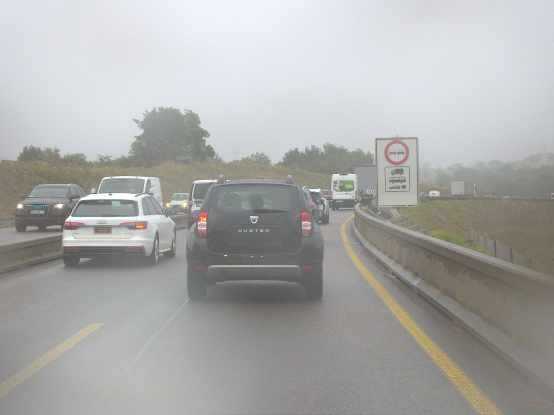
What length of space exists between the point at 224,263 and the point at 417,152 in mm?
20074

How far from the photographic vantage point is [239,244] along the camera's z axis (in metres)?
14.9

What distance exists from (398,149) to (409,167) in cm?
62

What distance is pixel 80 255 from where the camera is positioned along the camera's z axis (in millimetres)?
22020

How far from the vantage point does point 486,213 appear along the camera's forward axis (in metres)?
34.0

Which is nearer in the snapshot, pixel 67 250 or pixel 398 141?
pixel 67 250

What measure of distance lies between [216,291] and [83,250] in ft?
24.4

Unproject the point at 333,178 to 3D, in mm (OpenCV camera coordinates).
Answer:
(1640, -840, 34526)

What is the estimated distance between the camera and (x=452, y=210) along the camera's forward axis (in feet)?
112

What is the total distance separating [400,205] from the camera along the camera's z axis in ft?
113

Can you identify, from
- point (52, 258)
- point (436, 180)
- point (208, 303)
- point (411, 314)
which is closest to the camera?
point (411, 314)

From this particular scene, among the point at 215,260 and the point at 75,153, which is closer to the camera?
the point at 215,260

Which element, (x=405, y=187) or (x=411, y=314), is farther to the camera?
(x=405, y=187)

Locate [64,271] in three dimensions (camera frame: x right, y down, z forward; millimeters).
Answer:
(-3888, 1158, 21720)

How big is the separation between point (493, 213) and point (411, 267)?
16.1 meters

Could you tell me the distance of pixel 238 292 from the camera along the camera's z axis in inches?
588

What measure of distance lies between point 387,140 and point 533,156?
420 cm

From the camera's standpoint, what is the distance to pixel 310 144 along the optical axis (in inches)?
1357

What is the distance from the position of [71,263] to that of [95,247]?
564 millimetres

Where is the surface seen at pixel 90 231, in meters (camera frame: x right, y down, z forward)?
(-3.45, 0.44, 22.00)

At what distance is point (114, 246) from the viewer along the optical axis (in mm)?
21902

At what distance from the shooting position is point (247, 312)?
1503 cm

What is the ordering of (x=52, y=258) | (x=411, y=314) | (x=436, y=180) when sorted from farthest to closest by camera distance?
(x=436, y=180) > (x=52, y=258) > (x=411, y=314)
